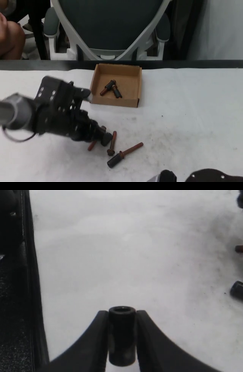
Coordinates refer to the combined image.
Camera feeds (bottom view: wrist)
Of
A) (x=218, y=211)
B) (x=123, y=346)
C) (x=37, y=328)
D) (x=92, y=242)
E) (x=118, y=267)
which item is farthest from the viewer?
(x=218, y=211)

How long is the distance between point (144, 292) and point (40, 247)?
0.535 ft

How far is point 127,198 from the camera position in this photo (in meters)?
0.332

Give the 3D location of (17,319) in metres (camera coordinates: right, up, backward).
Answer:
(-0.115, -0.052, -0.208)

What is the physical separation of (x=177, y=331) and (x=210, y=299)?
59mm

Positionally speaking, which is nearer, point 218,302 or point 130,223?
point 218,302

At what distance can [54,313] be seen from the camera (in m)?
0.215

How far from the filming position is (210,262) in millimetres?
252

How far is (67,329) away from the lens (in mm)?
204

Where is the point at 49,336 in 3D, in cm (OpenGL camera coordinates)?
(-7.7, -6.9, -20.0)

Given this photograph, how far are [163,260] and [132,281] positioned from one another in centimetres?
5.4

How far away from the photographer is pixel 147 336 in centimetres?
8.6

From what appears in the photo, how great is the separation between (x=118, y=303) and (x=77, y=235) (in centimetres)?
12.9

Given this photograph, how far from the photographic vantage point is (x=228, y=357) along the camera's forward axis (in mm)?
186

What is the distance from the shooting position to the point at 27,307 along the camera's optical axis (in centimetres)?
21.6

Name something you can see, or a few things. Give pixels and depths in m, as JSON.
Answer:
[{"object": "short black metal sleeve", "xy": [121, 342], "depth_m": 0.107}, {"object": "white bench", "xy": [133, 247], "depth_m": 0.269}]

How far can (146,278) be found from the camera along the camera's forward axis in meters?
0.238

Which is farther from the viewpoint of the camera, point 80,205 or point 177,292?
point 80,205
